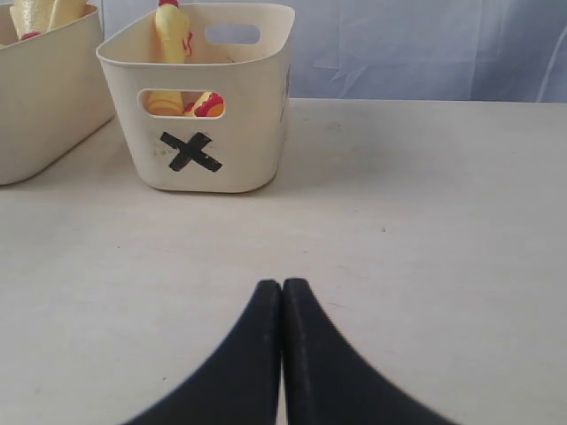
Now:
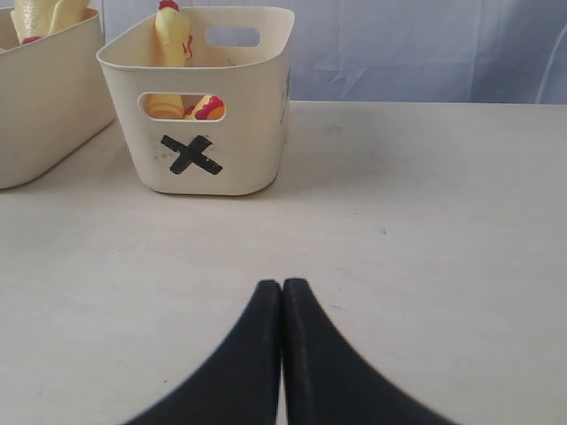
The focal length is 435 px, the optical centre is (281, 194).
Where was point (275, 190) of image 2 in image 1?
[275, 188]
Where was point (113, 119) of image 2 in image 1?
[112, 115]
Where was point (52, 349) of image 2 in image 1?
[50, 346]
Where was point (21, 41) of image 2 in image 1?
[20, 37]
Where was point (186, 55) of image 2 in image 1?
[186, 52]
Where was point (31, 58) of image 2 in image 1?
[30, 54]
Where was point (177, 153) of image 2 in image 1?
[176, 150]
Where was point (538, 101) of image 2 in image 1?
[539, 100]
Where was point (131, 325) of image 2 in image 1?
[129, 322]
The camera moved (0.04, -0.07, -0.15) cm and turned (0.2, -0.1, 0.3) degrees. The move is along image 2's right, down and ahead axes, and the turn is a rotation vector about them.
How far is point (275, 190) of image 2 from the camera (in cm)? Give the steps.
In image 1: (275, 188)
Lens distortion: small
Corrected for the turn = (275, 188) rotated by (-0.2, 0.1, -0.3) degrees = (276, 190)
Shift in x = 276 - 275 = 1 px, too small to triangulate
Depth ~ 47.3 cm
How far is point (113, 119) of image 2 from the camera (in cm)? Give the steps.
In image 1: (112, 115)
Lens distortion: small
Corrected for the turn = (112, 115) rotated by (-0.2, 0.1, -0.3) degrees = (113, 118)
Shift in y = 118 - 119 = -1 px, too small to triangulate
Depth ~ 63.8 cm
